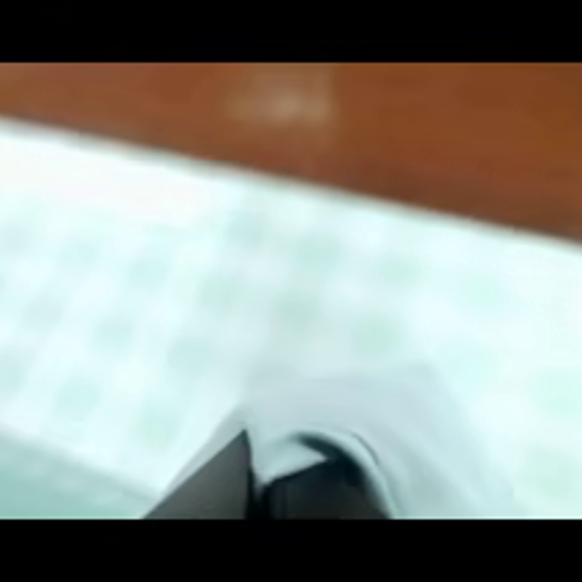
Operator: Let me know how far beyond point (39, 392) point (53, 221) sits along the viewing direction.
(1) 18 cm (2) 11 cm (3) 30 cm
Robot: 2
Operator: Tell me how far it is between point (471, 303) and point (545, 471).
(1) 16 cm (2) 9 cm
Robot: 1
Operator: Give me the depth of point (471, 303).
(1) 31 cm (2) 58 cm (3) 108 cm
Robot: 2
